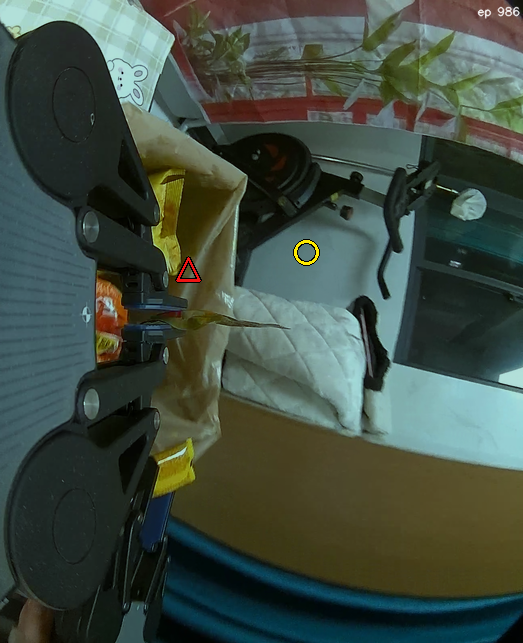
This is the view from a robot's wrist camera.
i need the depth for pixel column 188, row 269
29.1 centimeters.

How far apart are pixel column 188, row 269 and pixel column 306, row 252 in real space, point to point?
104.9 centimeters.

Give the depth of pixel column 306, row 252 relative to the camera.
127.5 centimeters.

